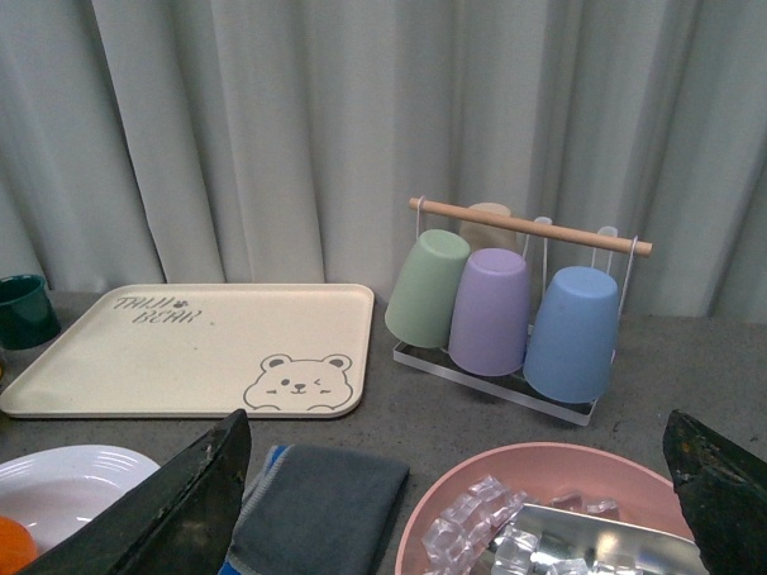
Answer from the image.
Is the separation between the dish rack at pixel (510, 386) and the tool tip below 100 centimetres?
yep

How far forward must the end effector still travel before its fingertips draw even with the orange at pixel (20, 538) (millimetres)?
146 millimetres

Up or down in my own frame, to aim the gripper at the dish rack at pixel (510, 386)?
down

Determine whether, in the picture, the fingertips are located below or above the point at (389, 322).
below

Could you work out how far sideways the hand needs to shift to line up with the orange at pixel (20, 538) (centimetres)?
27.8 centimetres left

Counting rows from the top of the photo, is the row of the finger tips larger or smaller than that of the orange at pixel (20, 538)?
smaller

